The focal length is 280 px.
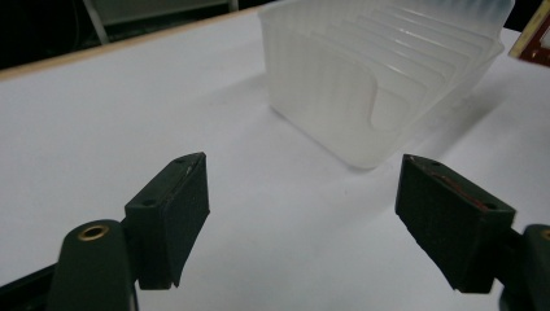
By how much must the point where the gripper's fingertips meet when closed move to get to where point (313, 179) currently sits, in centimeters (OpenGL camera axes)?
(2.1, -1.2, -11.5)

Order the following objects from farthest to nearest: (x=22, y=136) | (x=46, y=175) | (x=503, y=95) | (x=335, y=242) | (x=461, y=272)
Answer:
(x=503, y=95), (x=22, y=136), (x=46, y=175), (x=335, y=242), (x=461, y=272)

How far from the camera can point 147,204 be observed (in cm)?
6.9

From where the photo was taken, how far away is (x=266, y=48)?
23.2 cm

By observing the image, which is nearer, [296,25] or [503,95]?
[296,25]

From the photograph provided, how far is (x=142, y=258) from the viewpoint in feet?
0.227

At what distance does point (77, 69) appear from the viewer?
13.15 inches

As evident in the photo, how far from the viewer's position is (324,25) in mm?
282

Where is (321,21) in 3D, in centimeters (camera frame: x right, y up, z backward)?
(4.5, 13.3, -27.7)

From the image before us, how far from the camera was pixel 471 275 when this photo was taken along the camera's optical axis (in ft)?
0.231

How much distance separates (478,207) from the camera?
2.63 inches

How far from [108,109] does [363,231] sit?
26.7 centimetres

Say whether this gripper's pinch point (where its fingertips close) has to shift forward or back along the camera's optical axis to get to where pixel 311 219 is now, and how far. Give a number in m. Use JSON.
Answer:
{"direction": "forward", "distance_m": 0.089}

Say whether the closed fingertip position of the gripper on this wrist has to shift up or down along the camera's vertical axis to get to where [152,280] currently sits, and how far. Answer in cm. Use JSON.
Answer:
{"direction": "down", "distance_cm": 2.4}

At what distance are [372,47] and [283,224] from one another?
0.182 meters

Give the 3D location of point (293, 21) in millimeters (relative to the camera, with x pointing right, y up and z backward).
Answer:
(17, 122, -255)

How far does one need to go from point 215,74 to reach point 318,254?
0.239m

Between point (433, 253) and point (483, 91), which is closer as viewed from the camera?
point (433, 253)

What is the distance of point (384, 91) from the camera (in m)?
0.210

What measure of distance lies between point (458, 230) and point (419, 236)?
0.018 meters

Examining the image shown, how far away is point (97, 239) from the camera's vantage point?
6.2cm

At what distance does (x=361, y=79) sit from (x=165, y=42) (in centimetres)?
31.4

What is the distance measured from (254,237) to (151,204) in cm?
13.2

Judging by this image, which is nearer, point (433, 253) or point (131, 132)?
point (433, 253)

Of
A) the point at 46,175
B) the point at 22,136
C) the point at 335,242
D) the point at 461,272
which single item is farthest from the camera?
the point at 22,136

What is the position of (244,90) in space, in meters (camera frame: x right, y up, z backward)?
(-0.034, 0.073, -0.311)

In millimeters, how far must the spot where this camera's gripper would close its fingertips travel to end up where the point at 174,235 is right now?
56
